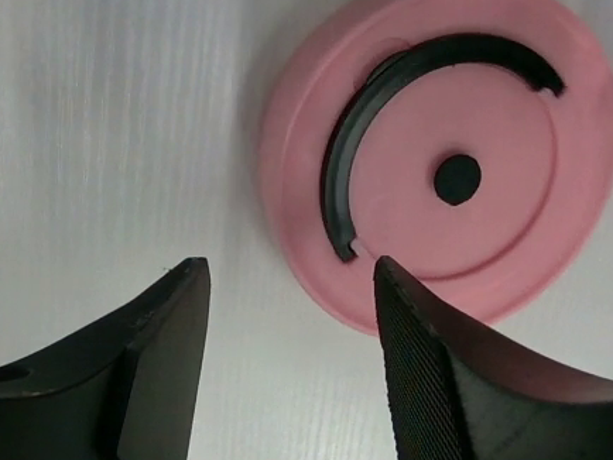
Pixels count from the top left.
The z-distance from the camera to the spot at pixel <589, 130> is 7 inches.
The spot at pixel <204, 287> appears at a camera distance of 6 inches.
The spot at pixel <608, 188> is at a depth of 8 inches.
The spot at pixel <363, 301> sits 8 inches from the camera.
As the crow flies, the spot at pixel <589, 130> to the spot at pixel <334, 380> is 5 inches.
